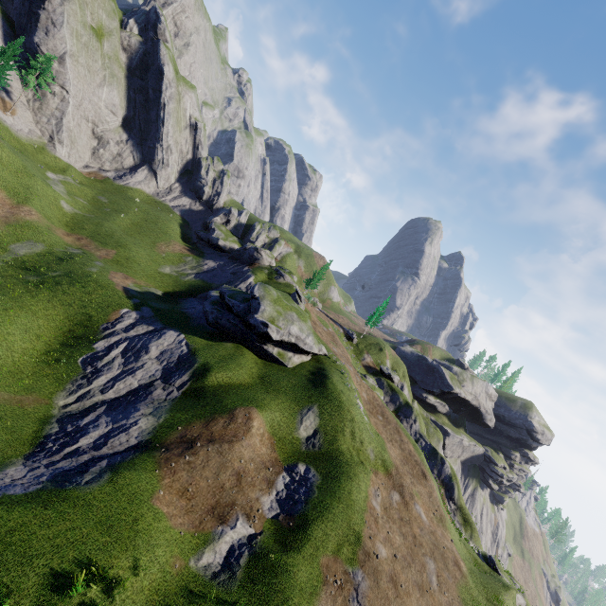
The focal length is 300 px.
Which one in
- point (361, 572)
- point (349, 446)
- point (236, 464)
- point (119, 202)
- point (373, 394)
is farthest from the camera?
point (119, 202)

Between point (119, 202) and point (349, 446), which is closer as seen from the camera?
point (349, 446)

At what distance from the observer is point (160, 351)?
101 ft

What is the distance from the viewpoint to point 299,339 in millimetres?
36438

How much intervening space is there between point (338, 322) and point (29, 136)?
64.3m

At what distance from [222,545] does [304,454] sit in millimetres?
10493

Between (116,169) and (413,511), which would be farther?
(116,169)

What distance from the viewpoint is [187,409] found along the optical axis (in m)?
25.5

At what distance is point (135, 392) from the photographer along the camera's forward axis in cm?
2698

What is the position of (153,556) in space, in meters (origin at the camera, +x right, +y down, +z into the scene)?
(-7.26, 12.33, 14.75)

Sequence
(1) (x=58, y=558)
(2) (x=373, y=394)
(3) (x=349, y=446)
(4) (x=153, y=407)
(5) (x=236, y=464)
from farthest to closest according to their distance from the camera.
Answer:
(2) (x=373, y=394) > (3) (x=349, y=446) > (4) (x=153, y=407) > (5) (x=236, y=464) > (1) (x=58, y=558)

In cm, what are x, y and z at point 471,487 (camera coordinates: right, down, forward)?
(3859, 4228, 6956)

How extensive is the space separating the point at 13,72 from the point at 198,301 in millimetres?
52960

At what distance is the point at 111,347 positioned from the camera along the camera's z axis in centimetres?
3016

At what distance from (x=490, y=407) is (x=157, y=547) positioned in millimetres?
75707

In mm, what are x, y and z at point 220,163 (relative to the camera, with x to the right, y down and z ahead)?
(-20696, -34887, 75688)

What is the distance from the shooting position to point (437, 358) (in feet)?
255

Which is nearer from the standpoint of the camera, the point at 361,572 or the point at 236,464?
the point at 361,572

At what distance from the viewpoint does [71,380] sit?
2655 centimetres

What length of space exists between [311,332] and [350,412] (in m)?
11.0

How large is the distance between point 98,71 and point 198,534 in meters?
80.6

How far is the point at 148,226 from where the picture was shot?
56.8 m

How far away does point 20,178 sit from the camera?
41.8 m
